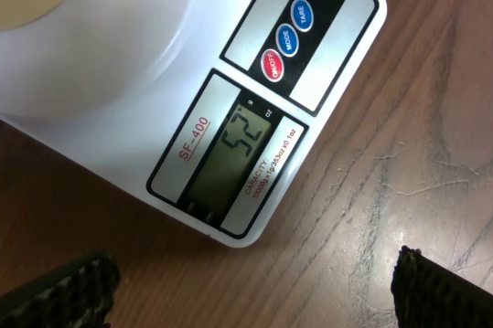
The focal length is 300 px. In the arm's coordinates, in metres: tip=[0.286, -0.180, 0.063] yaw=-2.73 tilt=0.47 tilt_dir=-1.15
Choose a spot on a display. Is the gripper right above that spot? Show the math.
Display: at (212, 195)
Where the gripper would land: (256, 232)
Offset right in the image ≈ -0.022 m
Offset up in the image ≈ 0.019 m
Image right, in the arm's axes = (cos(yaw), sin(yaw)) = (cos(-2.73), sin(-2.73)) = (-0.916, -0.400)
Image up, in the arm's axes = (-sin(yaw), cos(yaw)) = (0.400, -0.916)
Move = offset right × image right + offset up × image up = -0.022 × (-0.916, -0.400) + 0.019 × (0.400, -0.916) = (0.028, -0.009) m
Goal = tip + move = (0.286, -0.180) + (0.028, -0.009) = (0.314, -0.189) m
Distance to move = √(0.028² + (-0.009)²) = 0.029 m
Lined up (within 0.02 m)? 0.029 ≥ 0.02, so no
